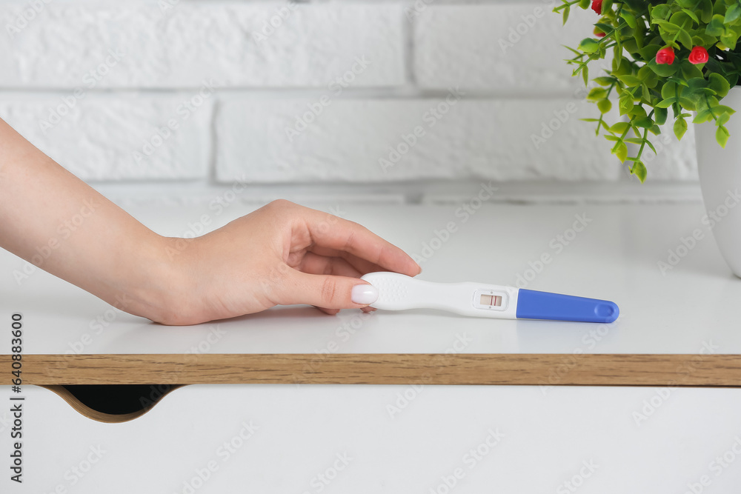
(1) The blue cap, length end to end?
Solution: 5.5 cm.
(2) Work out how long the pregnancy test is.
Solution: 14.0 cm.
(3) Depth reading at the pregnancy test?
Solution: 52.9 cm.
